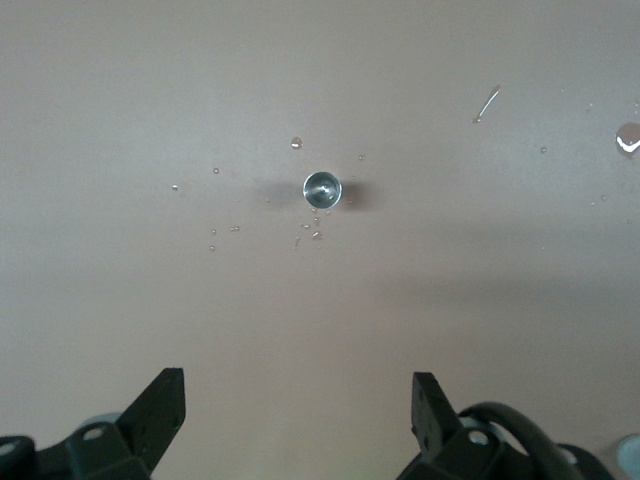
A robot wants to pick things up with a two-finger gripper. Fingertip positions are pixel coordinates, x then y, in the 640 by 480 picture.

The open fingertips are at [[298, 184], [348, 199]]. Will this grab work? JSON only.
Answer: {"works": true}

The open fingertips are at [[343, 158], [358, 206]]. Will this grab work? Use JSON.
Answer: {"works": false, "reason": "slips"}

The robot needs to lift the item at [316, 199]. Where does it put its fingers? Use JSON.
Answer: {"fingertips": [[317, 165], [330, 214]]}

